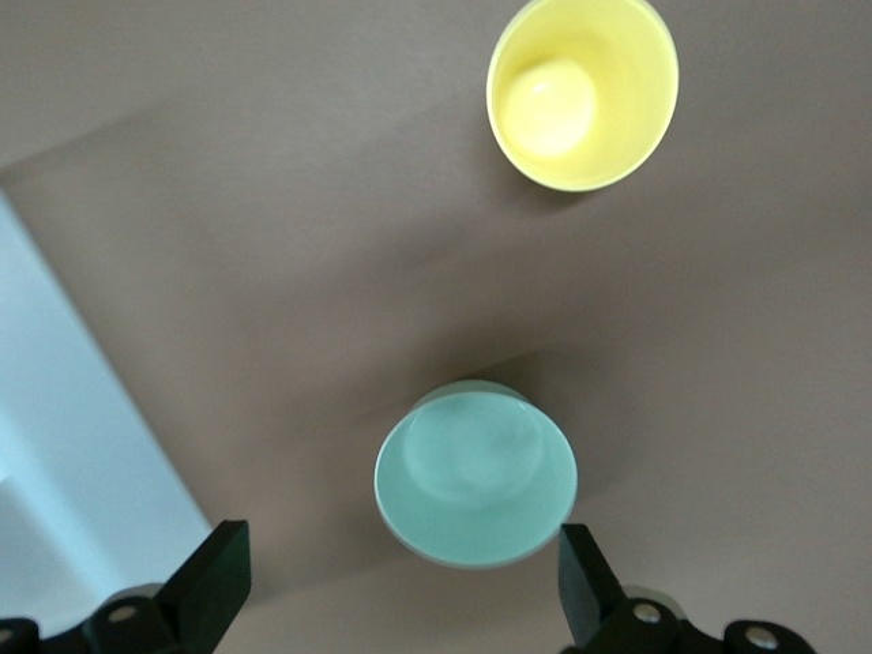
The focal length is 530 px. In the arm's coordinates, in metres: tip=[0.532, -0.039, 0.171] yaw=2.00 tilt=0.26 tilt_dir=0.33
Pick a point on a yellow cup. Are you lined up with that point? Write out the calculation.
Yellow cup: at (582, 75)
Where the gripper would land: (430, 335)
Offset right in the picture ≈ 0.084 m
Offset up in the picture ≈ 0.146 m
Picture right, in the arm's axes = (cos(yaw), sin(yaw)) = (cos(2.00), sin(2.00)) = (-0.416, 0.909)
Picture up, in the arm's axes = (-sin(yaw), cos(yaw)) = (-0.909, -0.416)
Move = offset right * picture right + offset up * picture up = 0.084 * (-0.416, 0.909) + 0.146 * (-0.909, -0.416) = (-0.168, 0.016) m
Target = tip + move = (0.532, -0.039) + (-0.168, 0.016) = (0.364, -0.023) m
Distance to move = sqrt((-0.168)^2 + 0.016^2) = 0.169 m
Lined up (within 0.02 m)? 0.169 >= 0.02, so no
